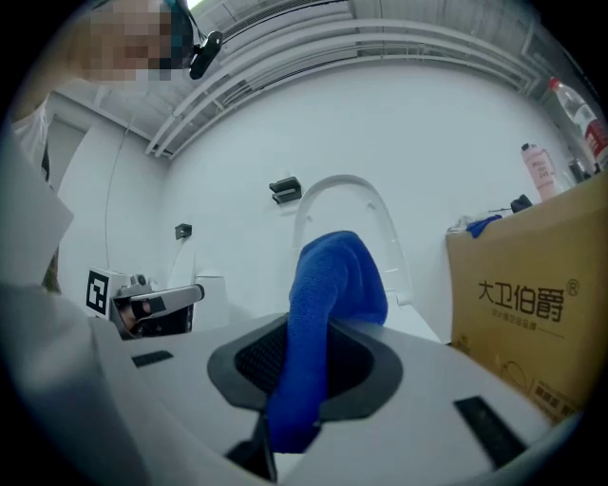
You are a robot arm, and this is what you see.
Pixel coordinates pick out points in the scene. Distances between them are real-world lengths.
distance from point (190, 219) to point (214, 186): 0.436 meters
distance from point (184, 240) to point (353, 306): 1.662 meters
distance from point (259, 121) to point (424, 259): 1.654 meters
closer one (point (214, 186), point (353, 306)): point (353, 306)
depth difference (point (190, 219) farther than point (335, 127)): 0.392 meters
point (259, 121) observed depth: 1.065 meters
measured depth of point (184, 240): 1.186 meters
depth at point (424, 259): 0.573 meters
